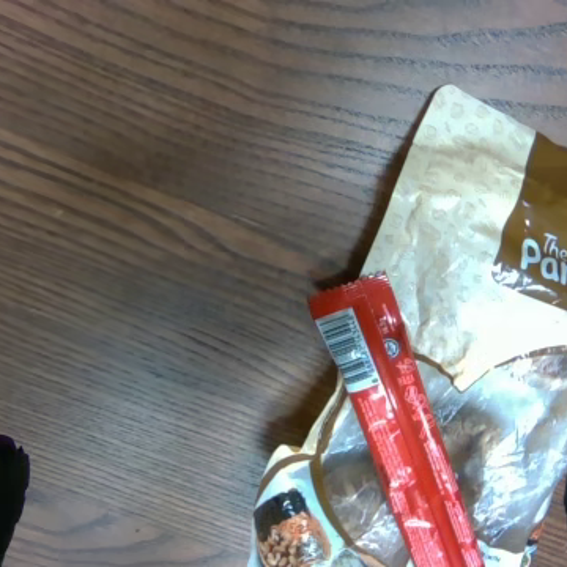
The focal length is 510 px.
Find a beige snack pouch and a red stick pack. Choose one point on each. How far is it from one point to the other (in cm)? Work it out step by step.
Beige snack pouch: pixel (566, 276), depth ≈ 19.2 cm
Red stick pack: pixel (356, 314), depth ≈ 20.2 cm
Offset across the image ≈ 7.9 cm
Depth offset = 20.2 - 19.2 = 1.0 cm
Total distance = √(offset across the image² + depth offset²) = √(7.9² + 1.0²) = 8.0 cm
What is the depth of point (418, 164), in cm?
20.0
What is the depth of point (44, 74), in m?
0.194
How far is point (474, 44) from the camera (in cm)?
19.1
